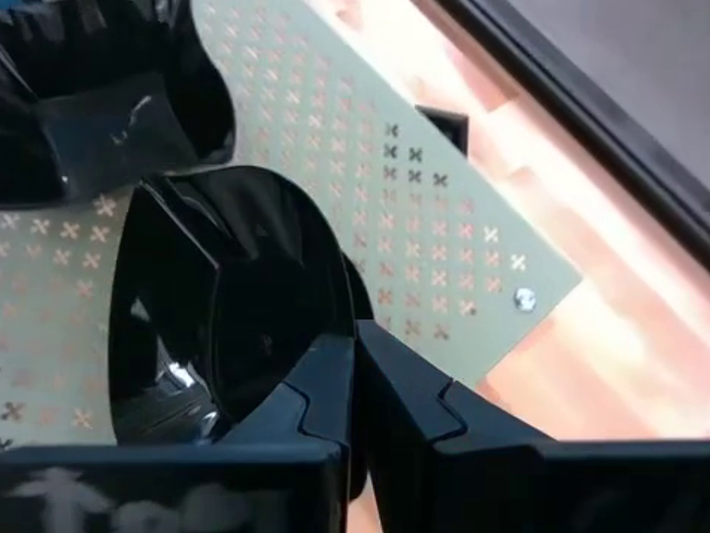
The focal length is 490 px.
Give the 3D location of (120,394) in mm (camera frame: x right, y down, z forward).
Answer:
(-69, 38, 138)

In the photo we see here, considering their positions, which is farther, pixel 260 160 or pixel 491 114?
pixel 491 114

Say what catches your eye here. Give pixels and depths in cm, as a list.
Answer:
- squarish plate (87, 100): 19.6 cm

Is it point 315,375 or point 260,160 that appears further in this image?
point 260,160

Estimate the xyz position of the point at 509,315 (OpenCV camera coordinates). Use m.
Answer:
(0.061, 0.019, 0.199)

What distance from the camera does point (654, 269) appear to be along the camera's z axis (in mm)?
407

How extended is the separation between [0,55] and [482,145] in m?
0.35

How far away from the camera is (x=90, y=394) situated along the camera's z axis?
160 mm

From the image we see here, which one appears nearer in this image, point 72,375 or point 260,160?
point 72,375

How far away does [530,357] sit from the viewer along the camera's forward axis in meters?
0.36

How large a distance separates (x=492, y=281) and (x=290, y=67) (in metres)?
0.13

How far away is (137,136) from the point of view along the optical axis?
7.73 inches

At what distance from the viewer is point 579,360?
36.6 cm

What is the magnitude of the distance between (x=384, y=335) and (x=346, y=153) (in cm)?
13.4

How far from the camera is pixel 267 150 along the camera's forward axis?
20.9 centimetres

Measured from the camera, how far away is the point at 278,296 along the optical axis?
0.14m

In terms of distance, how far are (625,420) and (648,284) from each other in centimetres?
11.1

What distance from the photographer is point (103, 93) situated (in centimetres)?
19.9
